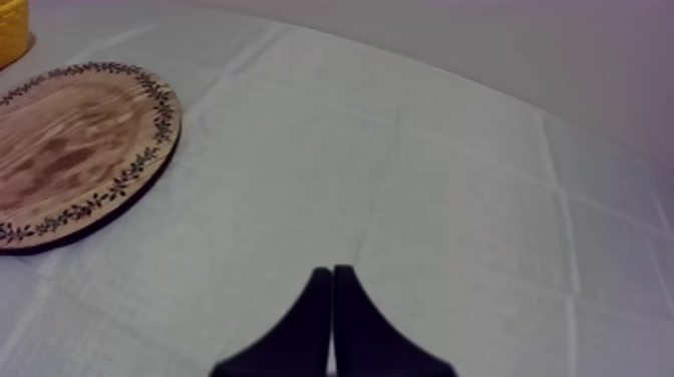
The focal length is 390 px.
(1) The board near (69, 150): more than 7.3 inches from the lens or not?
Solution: Yes
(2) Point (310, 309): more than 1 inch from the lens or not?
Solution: Yes
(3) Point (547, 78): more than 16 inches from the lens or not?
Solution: Yes
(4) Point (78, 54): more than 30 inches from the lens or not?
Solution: No
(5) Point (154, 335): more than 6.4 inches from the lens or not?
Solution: Yes
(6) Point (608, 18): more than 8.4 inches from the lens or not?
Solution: Yes
